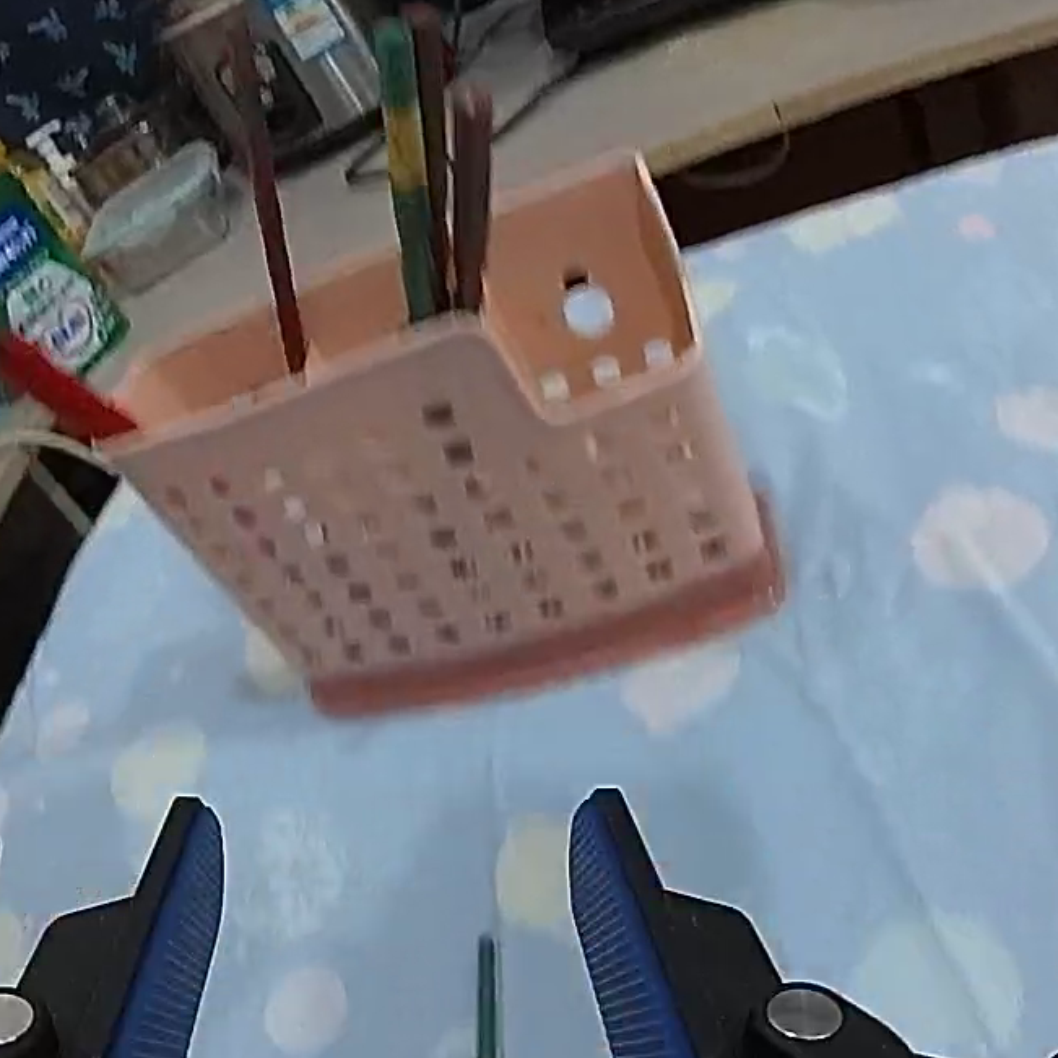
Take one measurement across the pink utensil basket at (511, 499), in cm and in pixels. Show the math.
Actual size ≈ 15.6 cm
Edge pixels: (364, 259), (507, 689)
Size in pixels = sqrt((507 - 364)^2 + (689 - 259)^2) = 453 px
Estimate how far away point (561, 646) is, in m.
0.34
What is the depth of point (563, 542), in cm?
31.2
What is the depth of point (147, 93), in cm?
119.7
